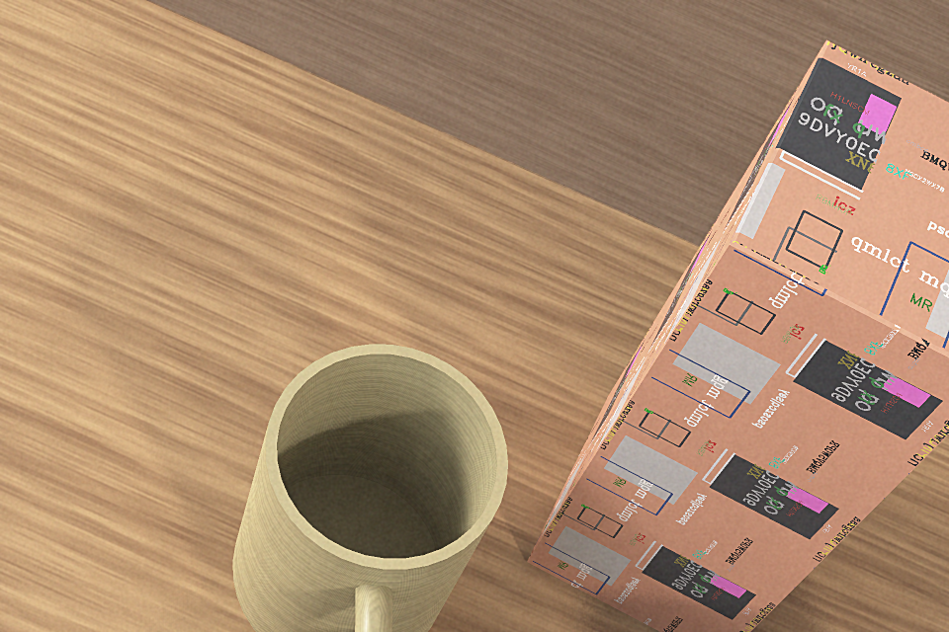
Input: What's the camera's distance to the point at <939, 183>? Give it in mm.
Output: 460 millimeters
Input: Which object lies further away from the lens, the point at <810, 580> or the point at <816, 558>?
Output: The point at <810, 580>
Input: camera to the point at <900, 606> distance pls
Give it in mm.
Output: 634 millimeters
